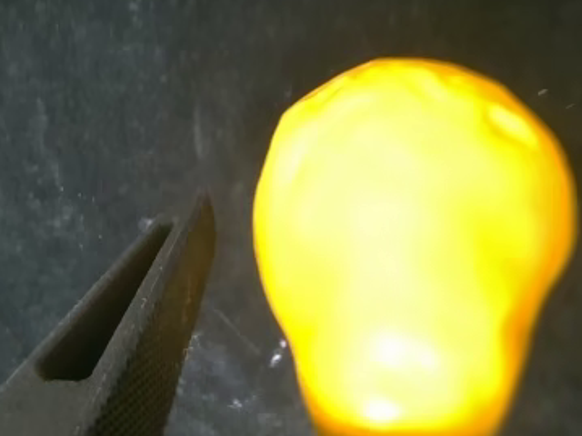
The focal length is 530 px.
Need to know the nearer one: point 545,60 or the yellow fruit at 409,271.
Answer: yellow fruit at 409,271
Is point 201,213 less than 5 cm away from where the picture was taken? Reply YES or NO.
Answer: NO
how far the yellow fruit at 409,271 from point 274,410
[cm] Just the number.
Answer: 10.7
Give me the direct distance from point 273,70 to point 192,271. [cm] Just the number.
Answer: 5.3
Relative to the camera, is point 430,83 nearer than point 273,70? Reply YES or NO.
Answer: YES
Say whether point 274,410 is located less than 7.4 cm from the camera that shot this. Reply YES or NO.
Answer: NO
Depth to point 243,425, please. [cm] Just the number.
Answer: 17.6
